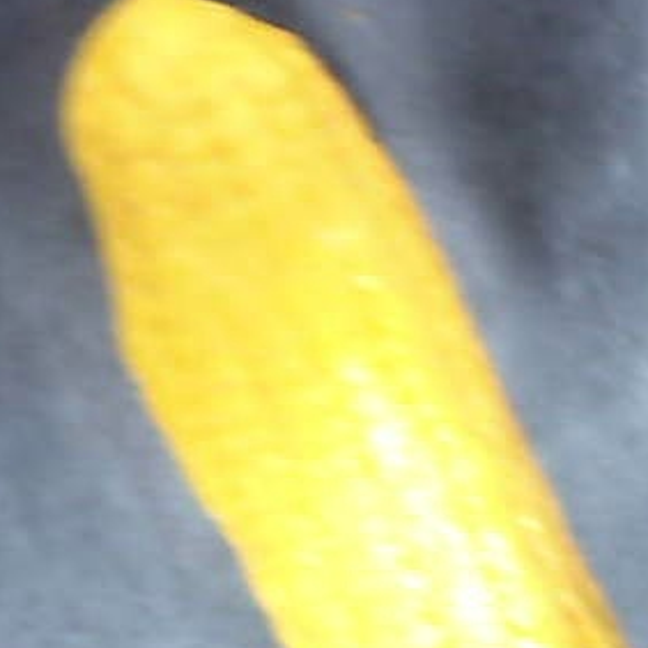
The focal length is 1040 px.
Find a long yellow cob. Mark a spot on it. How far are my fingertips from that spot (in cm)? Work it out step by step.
Where the fingertips would meet: pixel (338, 487), depth ≈ 13.3 cm
Long yellow cob: pixel (345, 460), depth ≈ 12.5 cm
Ahead = object depth − fingertip depth = 12.5 − 13.3 = -0.8 cm
Right of the fingertips ≈ 0.1 cm
Down from the fingertips ≈ -0.5 cm
Straight-line distance = √(ahead² + right² + down²) = √((-0.8)² + 0.1² + (-0.5)²) = 0.9 cm
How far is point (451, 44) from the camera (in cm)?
16.1
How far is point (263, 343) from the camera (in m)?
0.12
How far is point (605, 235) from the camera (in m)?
0.17
